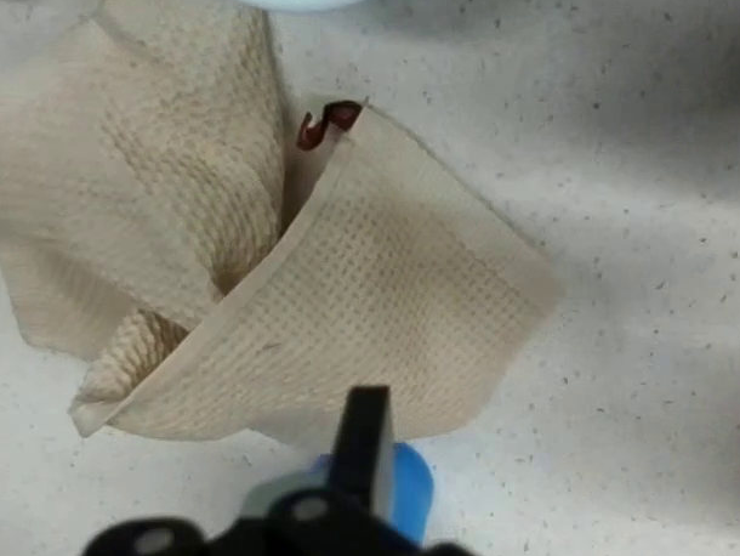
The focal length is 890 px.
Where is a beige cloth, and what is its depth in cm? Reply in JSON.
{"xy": [113, 160], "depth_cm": 31.0}
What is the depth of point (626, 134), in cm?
32.2
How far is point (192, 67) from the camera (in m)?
0.32
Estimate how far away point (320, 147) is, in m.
0.34
